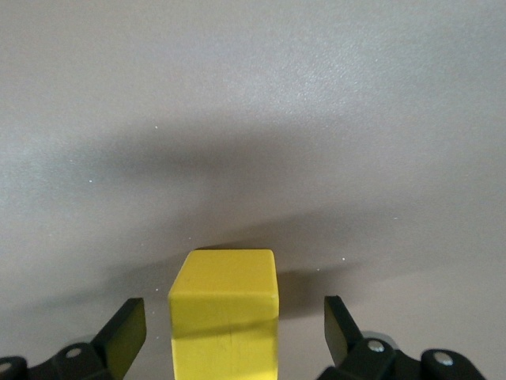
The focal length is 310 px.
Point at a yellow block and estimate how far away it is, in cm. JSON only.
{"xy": [224, 300], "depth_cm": 13.9}
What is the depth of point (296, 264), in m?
0.186
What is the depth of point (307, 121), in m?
0.167
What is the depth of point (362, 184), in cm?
17.4
